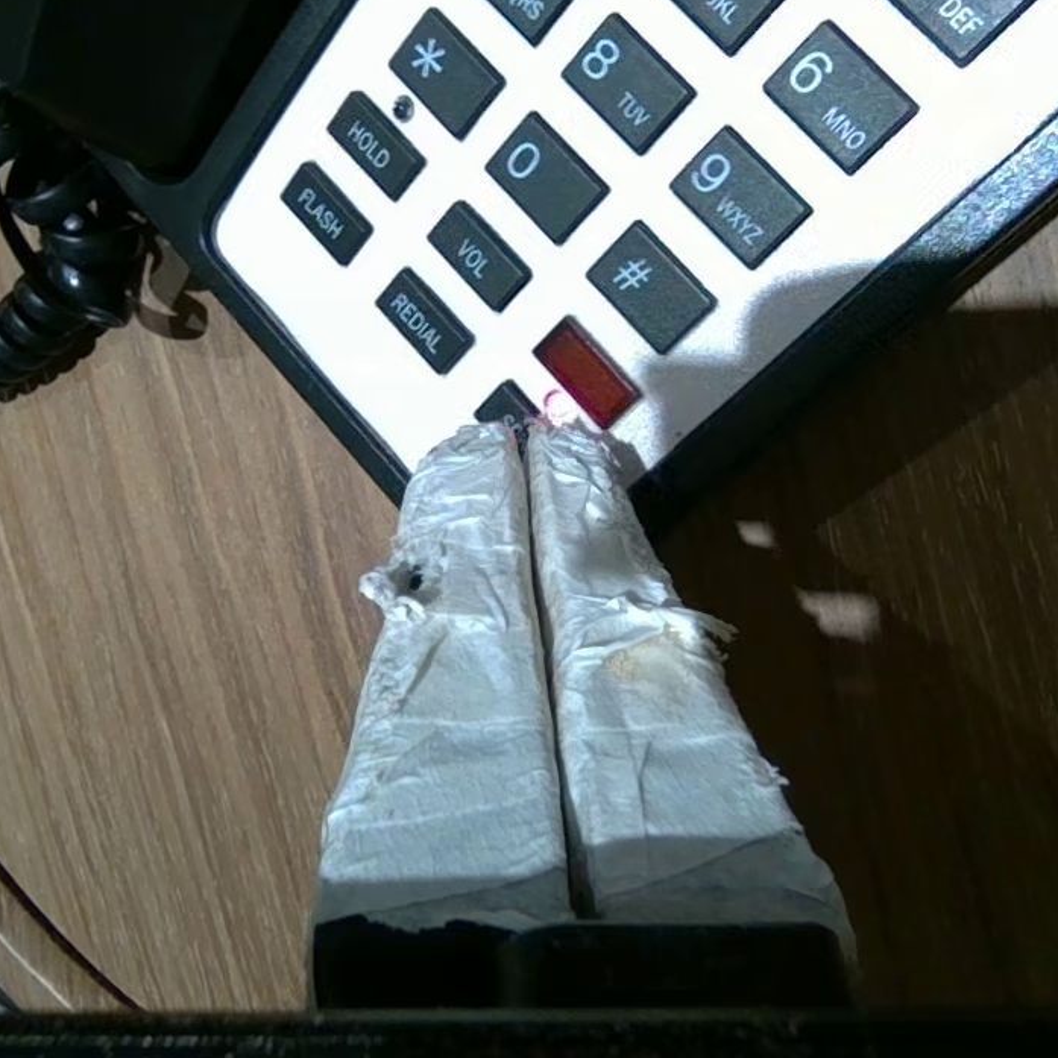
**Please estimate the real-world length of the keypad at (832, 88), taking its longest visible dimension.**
About 1.5 cm, I think.

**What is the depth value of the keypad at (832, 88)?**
Estimated at 11.5 cm.

